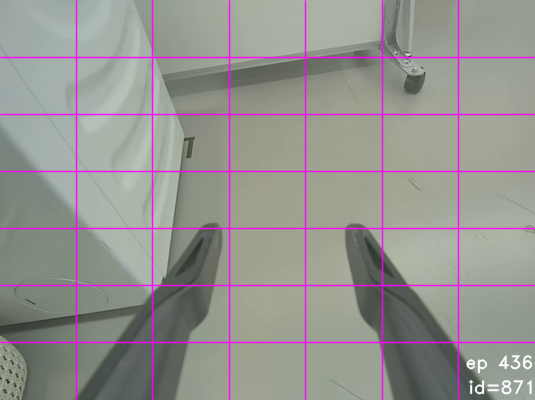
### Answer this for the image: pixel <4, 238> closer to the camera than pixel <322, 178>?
Yes

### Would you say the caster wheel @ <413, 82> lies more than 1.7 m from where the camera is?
No

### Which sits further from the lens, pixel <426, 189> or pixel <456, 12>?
Pixel <456, 12>

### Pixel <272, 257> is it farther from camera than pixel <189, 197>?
No

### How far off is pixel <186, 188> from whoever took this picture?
0.643 m

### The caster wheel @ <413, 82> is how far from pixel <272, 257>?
0.572 m

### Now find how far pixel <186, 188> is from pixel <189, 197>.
0.028 m

